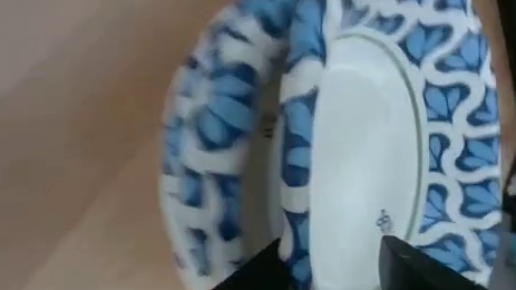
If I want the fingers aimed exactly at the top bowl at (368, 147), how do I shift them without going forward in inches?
1.0 inches to the right, then 0.4 inches up
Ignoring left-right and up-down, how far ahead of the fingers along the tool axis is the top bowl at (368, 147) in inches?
approximately 3.3 inches
